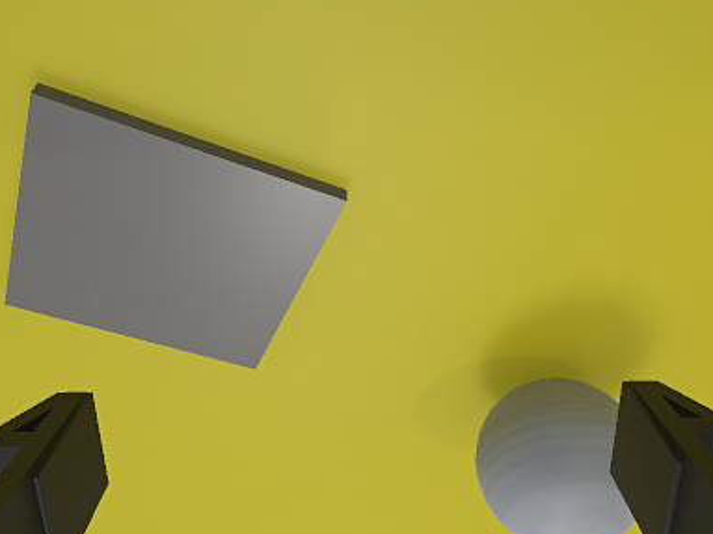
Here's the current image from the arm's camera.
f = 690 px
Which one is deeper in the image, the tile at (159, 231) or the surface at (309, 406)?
The surface at (309, 406) is the farther one.
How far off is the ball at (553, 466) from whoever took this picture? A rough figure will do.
0.22 m or so.
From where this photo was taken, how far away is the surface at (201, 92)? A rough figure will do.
The surface at (201, 92) sits about 0.18 m away.
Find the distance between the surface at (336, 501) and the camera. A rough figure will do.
0.33 m.
